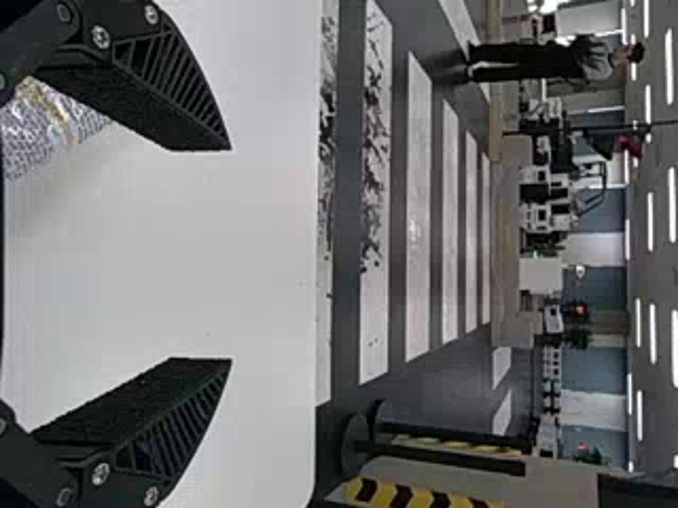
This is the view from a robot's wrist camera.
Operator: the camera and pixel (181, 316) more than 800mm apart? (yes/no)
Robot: No.
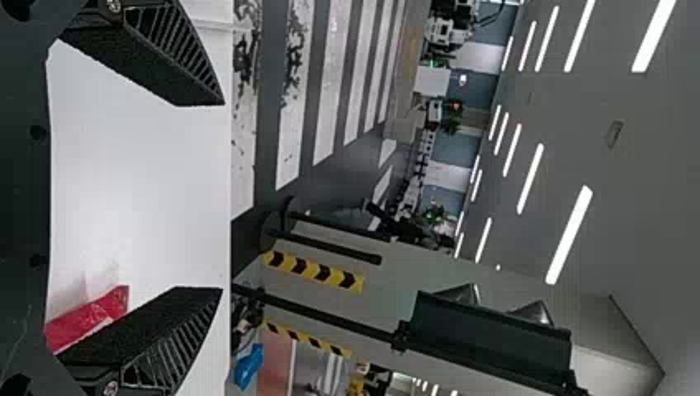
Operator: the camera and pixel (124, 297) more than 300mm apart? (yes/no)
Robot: Yes.
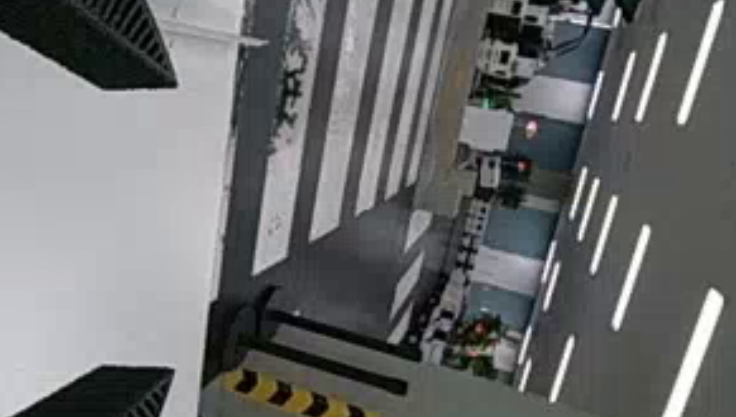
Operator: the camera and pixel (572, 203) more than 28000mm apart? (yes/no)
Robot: No.
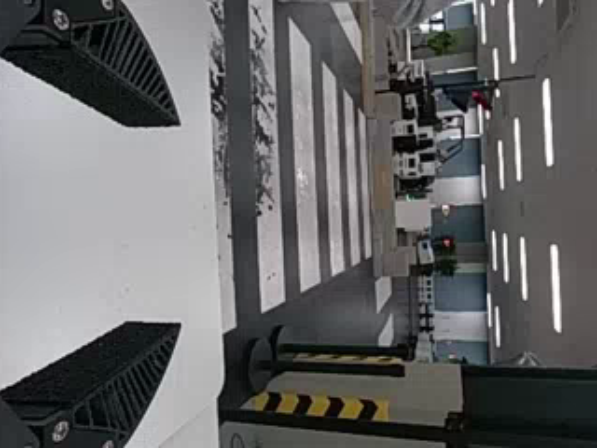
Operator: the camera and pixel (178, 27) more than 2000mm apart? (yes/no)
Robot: No.
